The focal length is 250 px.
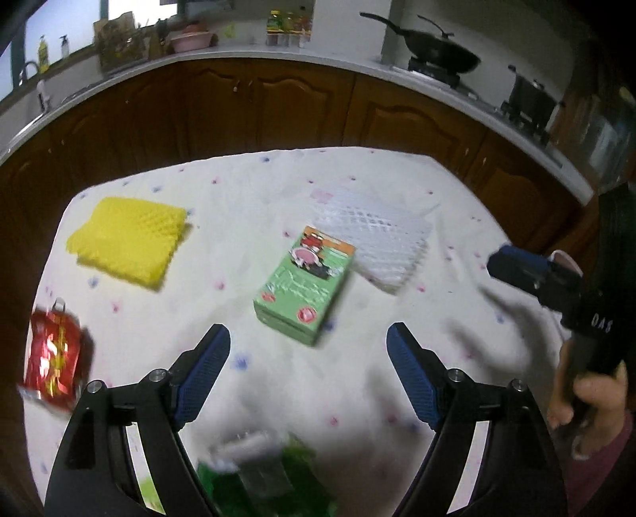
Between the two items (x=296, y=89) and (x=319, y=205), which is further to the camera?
(x=296, y=89)

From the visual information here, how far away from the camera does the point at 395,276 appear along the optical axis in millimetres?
225

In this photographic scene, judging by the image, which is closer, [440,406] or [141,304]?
[440,406]

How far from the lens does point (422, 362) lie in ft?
0.264

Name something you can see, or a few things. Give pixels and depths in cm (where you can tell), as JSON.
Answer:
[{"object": "yellow foam net", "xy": [128, 241]}, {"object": "white dotted cloth", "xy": [247, 190], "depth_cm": 28.1}, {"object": "wok", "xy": [441, 50]}, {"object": "crushed green can", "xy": [263, 481]}, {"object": "white foam net", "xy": [377, 242]}, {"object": "crushed red can", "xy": [53, 368]}]

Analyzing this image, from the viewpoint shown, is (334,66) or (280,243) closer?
(280,243)

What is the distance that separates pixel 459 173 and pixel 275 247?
75.3cm

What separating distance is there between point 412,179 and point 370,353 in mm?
275

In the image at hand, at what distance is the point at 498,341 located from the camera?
191 mm

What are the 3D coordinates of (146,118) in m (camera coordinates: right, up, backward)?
(-0.757, 0.679, -0.832)

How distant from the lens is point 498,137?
0.508 m

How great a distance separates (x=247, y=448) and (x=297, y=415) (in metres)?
0.052

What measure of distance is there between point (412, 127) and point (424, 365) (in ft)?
2.628

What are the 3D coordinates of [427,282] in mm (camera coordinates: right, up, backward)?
(124, -22, -228)

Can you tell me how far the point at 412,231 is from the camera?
10.57 inches

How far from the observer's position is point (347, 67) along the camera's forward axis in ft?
1.970

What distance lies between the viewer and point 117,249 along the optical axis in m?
0.191

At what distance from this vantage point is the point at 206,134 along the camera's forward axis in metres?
1.057
